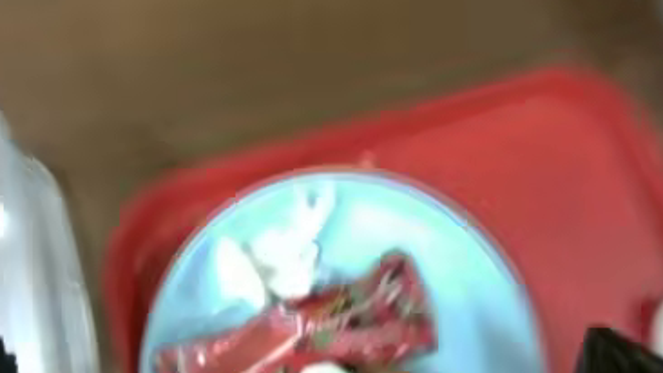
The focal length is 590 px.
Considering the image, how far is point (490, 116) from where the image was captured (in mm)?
343

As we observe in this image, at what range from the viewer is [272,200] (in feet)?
0.963

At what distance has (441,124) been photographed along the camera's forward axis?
33.6cm

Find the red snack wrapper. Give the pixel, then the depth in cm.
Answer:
(303, 343), 28.0 cm

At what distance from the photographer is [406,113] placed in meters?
0.327

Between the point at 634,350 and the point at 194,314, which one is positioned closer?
the point at 634,350

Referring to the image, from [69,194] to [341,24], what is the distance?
18.4cm

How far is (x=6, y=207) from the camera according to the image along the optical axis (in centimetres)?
20.4

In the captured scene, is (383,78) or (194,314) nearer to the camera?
(194,314)

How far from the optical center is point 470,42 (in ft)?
1.176

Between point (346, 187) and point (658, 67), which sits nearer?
point (346, 187)

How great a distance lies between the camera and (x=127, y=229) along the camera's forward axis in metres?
0.295

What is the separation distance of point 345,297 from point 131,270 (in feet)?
0.356

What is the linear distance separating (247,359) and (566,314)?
16.8cm

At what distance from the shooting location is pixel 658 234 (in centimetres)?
33.3

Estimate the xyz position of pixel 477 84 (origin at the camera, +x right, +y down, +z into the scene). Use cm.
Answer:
(8.6, -6.1, 35.1)

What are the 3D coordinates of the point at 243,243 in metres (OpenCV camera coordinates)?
(-0.045, 0.029, 0.299)
